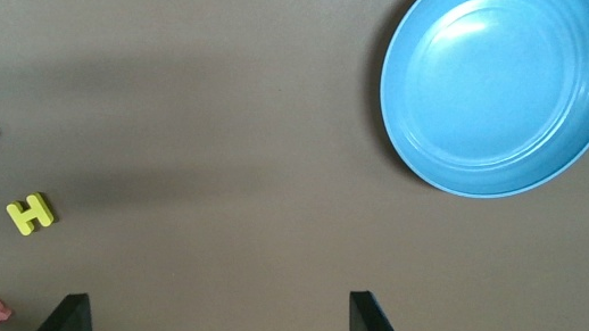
* **fingers to the blue plate at (x=504, y=73) forward along the tool axis (centimetres):** 21.8
* **wrist image vertical delta from the gripper axis to the blue plate at (x=504, y=73) (centimetres; positive means up):** 9.0
* **the blue plate at (x=504, y=73) horizontal offset from tool tip (centimetres; use signs: + is right):** 22.9
